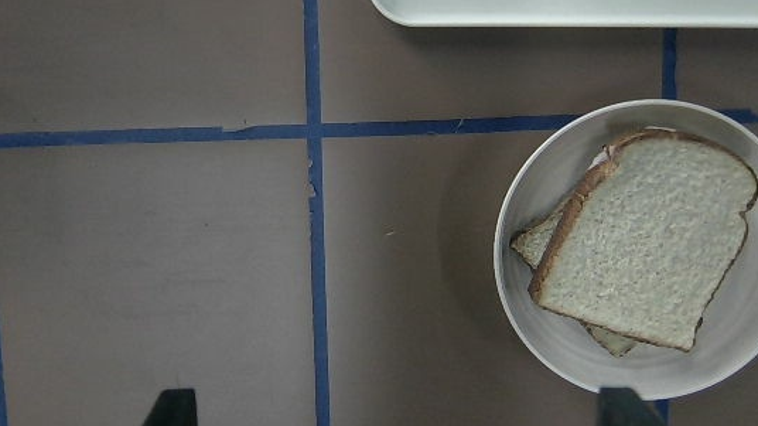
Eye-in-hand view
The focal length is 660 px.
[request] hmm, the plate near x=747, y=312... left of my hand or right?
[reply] right
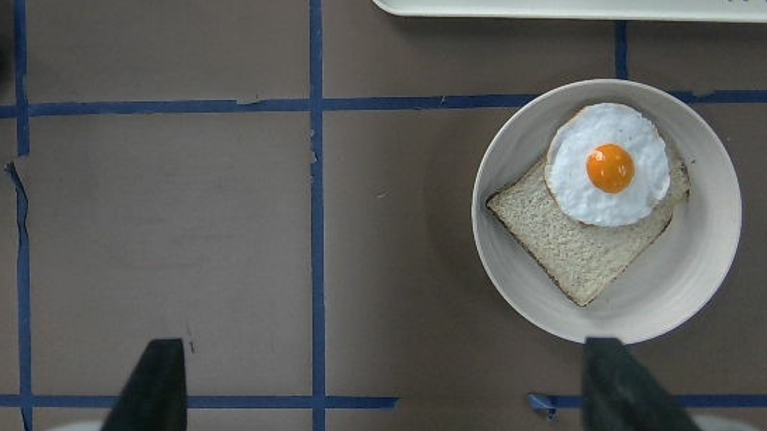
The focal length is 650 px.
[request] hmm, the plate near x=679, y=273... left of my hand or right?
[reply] right
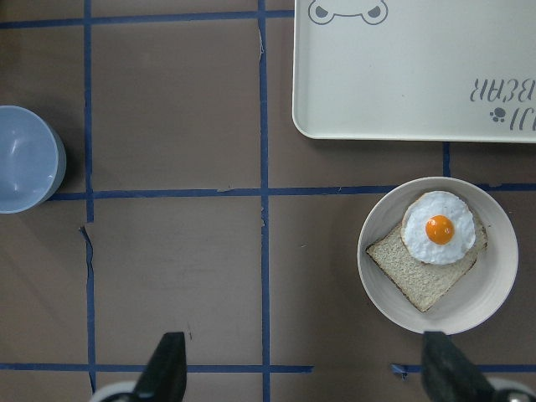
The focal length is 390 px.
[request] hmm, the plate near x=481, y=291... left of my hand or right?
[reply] right
